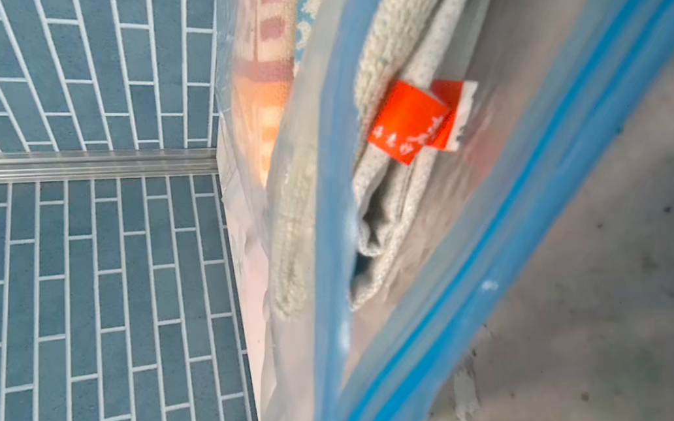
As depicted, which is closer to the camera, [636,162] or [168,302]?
[636,162]

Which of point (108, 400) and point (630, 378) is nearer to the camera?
point (630, 378)

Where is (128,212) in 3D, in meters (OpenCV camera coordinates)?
(-0.355, 0.007, 0.740)

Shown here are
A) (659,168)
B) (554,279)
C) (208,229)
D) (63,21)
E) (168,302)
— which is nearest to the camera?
(659,168)

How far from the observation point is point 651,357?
9.6 cm

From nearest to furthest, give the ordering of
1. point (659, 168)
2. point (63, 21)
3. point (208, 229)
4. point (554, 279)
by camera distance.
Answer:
point (659, 168) → point (554, 279) → point (63, 21) → point (208, 229)

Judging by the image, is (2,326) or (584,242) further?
(2,326)

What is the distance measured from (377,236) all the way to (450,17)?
0.204 feet

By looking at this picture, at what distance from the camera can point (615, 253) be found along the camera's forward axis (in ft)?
0.340

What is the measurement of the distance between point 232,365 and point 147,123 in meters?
0.398

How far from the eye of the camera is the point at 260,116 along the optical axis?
0.862 ft

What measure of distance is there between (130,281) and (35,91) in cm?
28.5

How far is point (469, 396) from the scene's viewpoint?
0.503ft

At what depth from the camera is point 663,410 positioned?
0.093 metres

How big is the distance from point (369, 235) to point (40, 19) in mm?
593

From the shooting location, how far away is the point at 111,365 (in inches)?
24.15

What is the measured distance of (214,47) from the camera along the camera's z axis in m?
0.654

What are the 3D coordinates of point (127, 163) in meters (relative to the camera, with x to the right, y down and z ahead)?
(-0.367, -0.072, 0.770)

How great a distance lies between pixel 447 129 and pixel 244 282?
19.36 inches

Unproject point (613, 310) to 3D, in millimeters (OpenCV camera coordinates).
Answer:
(64, 22, 104)

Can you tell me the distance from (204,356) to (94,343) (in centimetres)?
16.1

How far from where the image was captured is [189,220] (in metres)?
0.764

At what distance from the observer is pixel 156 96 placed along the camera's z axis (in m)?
0.701
